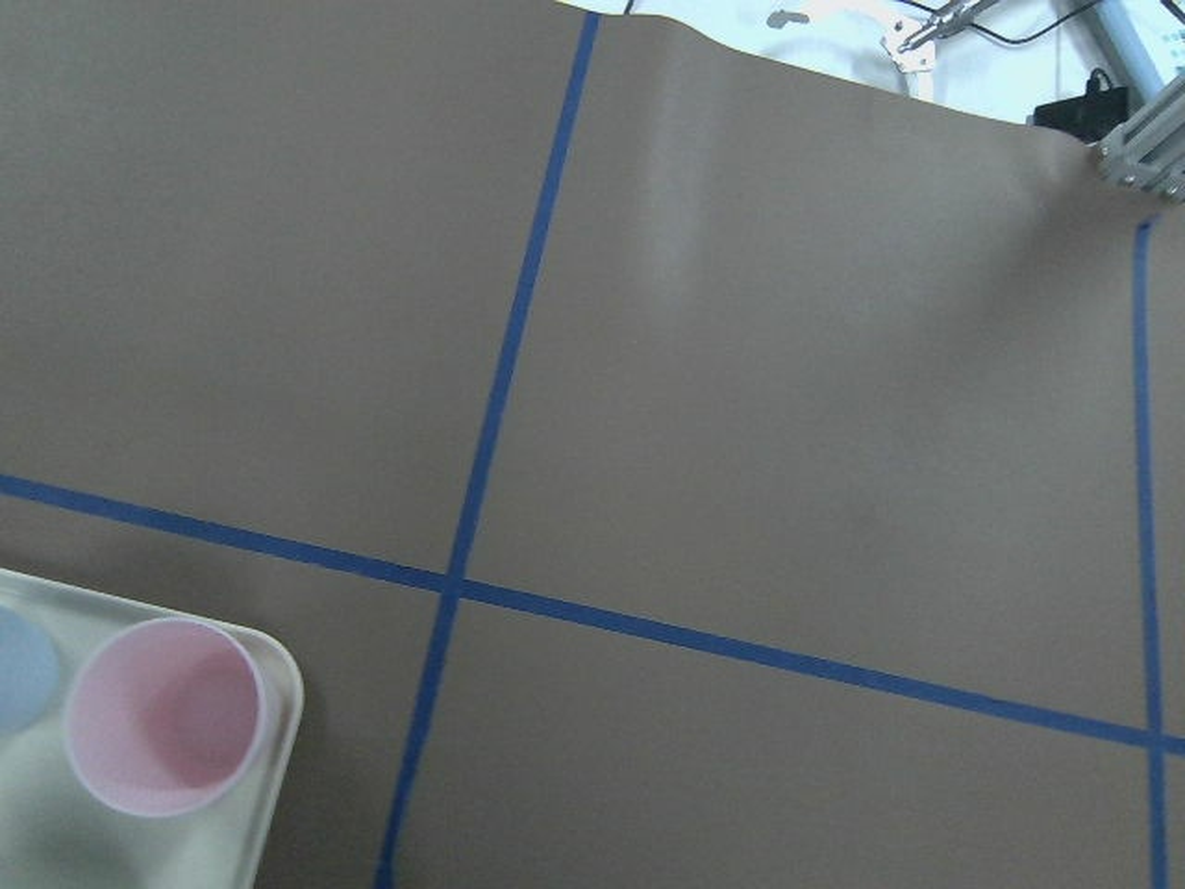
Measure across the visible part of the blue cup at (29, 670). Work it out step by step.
Physical size ~ 4.8 cm
Edges: (29, 623), (29, 725)
Size in the image = 725 - 623 = 102 px
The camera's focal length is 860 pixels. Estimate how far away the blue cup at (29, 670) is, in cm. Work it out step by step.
Distance = focal length * physical size / size in the image = 860 * 4.8 / 102 = 40.5 cm
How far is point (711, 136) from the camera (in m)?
0.564
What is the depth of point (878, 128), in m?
0.585
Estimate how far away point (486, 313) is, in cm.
50.7
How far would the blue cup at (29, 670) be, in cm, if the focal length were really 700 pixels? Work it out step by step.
Distance = focal length * physical size / size in the image = 700 * 4.8 / 102 = 32.9 cm
